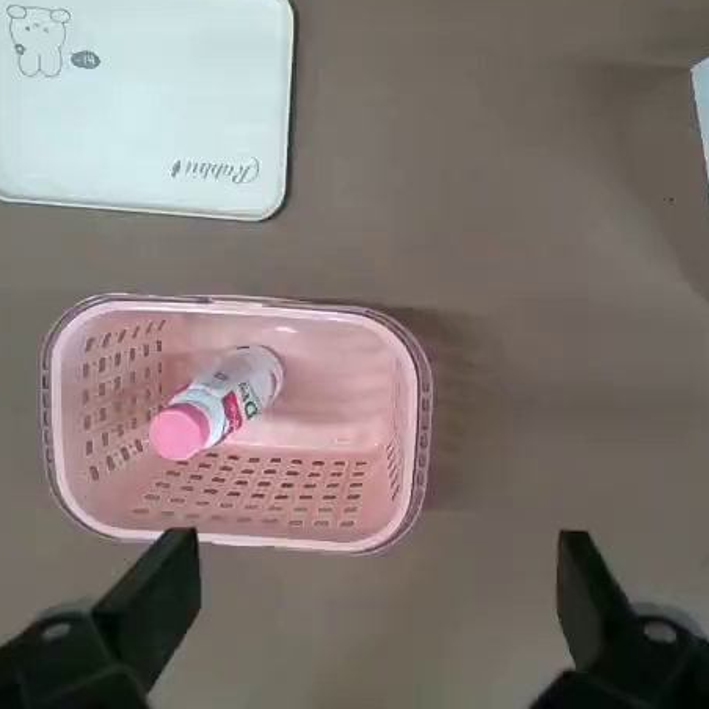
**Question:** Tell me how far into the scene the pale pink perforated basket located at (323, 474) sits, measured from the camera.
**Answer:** It's 60.4 cm away.

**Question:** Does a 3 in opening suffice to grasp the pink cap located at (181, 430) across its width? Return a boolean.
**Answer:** True

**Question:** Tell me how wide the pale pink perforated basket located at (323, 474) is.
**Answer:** Maybe 20.1 cm.

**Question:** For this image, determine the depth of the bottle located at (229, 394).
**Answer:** Approximately 48.5 cm.

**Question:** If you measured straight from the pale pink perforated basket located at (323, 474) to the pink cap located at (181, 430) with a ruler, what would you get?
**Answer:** ~20.0 cm

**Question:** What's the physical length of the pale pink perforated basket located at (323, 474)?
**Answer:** It measures roughly 29.7 cm.

